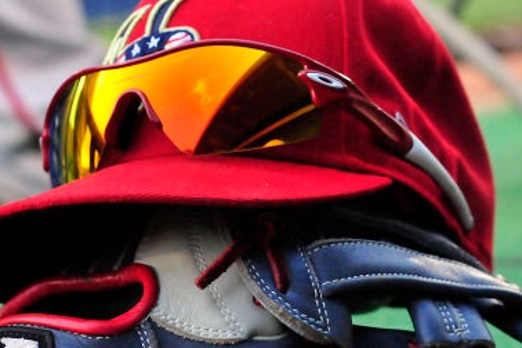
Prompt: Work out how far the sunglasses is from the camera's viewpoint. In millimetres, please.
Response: 926 millimeters

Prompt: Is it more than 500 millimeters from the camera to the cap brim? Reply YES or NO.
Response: YES

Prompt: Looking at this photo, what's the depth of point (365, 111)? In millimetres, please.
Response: 925 millimeters

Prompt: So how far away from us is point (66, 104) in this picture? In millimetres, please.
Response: 975 millimeters

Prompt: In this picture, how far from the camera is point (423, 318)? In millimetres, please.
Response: 926 millimeters

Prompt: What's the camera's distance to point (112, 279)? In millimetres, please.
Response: 919 millimeters

